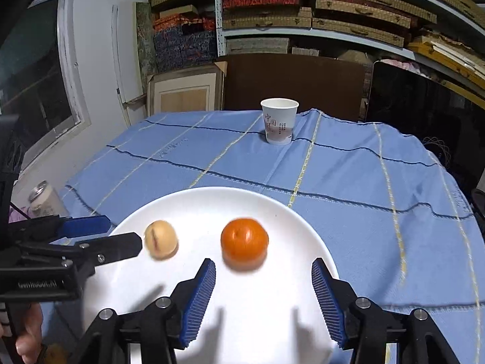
Q: Not the length, the width: how wide is the paper cup? Reply in plain English.
A: In reality, the paper cup is 0.062 metres wide.
Q: Between the paper cup at (279, 120) and the yellow purple-streaked melon at (160, 239), what's the distance? Reply in plain English.
A: The 3D distance between the paper cup and the yellow purple-streaked melon comes to 0.296 metres.
Q: Out of the paper cup and the yellow purple-streaked melon, which one is the farther away? Reply in plain English.
A: Between the paper cup and the yellow purple-streaked melon, the one lying at greater depth is the paper cup.
